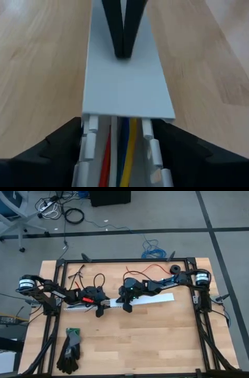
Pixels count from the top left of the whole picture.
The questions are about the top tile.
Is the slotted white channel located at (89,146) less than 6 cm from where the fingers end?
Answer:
yes
